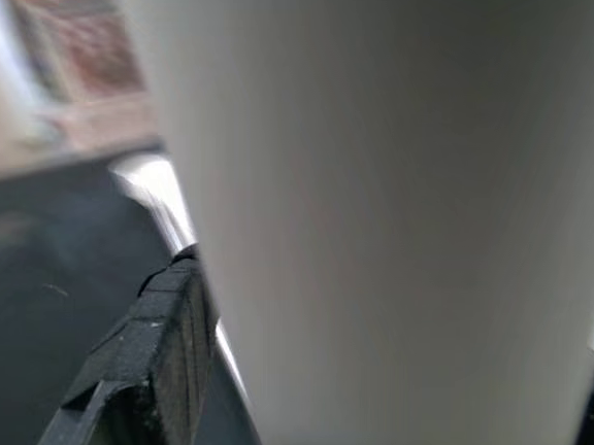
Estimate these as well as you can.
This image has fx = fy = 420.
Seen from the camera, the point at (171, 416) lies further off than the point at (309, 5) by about 23 millimetres.
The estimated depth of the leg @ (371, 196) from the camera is 49 millimetres.
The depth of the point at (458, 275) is 53 millimetres.
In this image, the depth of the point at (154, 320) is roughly 69 millimetres.
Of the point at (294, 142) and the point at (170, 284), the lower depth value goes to the point at (294, 142).
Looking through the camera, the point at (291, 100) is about 47 millimetres away.
